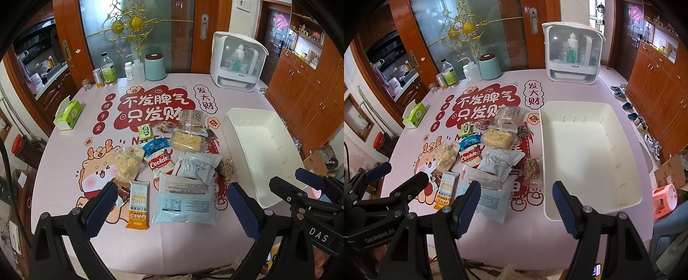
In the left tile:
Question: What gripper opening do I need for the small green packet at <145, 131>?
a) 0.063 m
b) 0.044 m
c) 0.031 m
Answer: b)

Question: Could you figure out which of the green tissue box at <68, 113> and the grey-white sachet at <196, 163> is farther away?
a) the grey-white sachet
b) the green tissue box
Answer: b)

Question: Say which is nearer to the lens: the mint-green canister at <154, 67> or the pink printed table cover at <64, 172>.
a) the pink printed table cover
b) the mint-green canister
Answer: a)

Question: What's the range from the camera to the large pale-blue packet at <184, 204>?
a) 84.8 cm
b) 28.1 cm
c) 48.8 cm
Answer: b)

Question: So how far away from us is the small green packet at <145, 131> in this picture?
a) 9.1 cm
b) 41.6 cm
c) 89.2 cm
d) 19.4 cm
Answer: b)

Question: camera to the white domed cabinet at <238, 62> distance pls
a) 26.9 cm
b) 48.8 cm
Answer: b)

